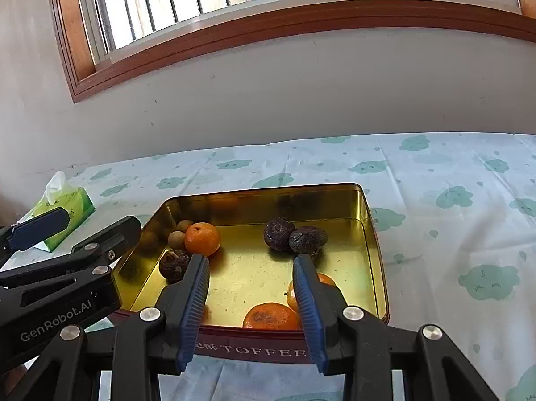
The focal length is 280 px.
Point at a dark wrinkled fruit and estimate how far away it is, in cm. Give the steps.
Position in the image: (277, 230)
Endpoints: (274, 249), (283, 218)
Span in pixels = √((283 - 274)² + (249 - 218)²) = 32 px
Real span ≈ 3.5 cm
Depth = focal length × real span / span in pixels = 280 × 3.5 / 32 = 30.6 cm
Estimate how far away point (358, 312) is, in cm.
7.7
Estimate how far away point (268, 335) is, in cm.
15.9
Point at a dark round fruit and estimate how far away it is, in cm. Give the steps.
Position in the image: (307, 240)
Endpoints: (288, 240), (327, 240)
Span in pixels = 327 - 288 = 39 px
Real span ≈ 3.8 cm
Depth = focal length × real span / span in pixels = 280 × 3.8 / 39 = 27.3 cm
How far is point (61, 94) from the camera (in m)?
0.831
